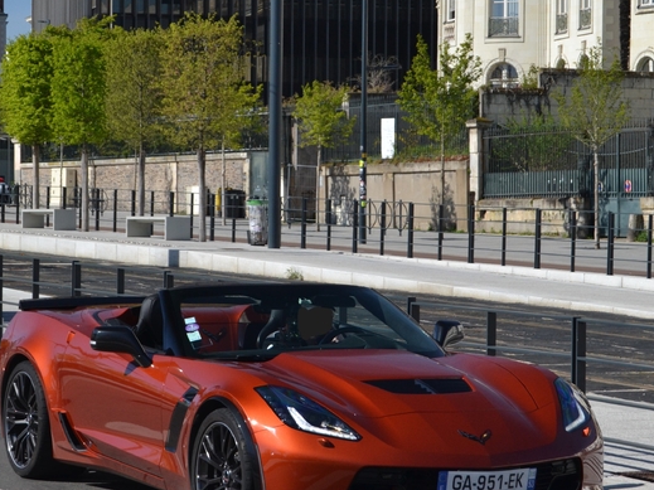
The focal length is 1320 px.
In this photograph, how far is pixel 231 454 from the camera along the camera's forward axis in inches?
235

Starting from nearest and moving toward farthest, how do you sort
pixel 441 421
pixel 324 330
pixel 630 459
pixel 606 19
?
pixel 441 421 < pixel 324 330 < pixel 630 459 < pixel 606 19

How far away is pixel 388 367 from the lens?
6.27 metres

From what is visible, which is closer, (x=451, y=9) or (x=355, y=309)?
(x=355, y=309)

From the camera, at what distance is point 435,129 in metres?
43.3

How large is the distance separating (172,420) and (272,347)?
640 mm

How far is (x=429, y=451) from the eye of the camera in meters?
5.59

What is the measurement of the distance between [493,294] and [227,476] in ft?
57.2

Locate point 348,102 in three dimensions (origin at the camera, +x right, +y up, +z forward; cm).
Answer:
(85, 562, 5212)

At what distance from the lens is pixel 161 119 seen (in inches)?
1792

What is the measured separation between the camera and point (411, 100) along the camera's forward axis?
43.4 metres

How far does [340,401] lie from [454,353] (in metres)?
1.40

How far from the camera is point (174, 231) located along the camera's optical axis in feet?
117

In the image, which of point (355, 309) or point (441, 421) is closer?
point (441, 421)

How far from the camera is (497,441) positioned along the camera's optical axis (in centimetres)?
572

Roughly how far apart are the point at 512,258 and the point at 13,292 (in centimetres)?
1585

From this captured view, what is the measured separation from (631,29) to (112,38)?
21954 millimetres

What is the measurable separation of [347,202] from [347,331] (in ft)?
141

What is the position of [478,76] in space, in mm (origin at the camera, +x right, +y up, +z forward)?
(5201, 5808, 45465)

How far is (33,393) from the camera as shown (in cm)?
787

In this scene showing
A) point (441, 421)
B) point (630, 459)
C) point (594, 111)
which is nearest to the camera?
point (441, 421)

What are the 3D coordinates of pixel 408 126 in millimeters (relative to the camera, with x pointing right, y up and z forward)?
(3093, 4473, 49884)

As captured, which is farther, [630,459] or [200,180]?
[200,180]
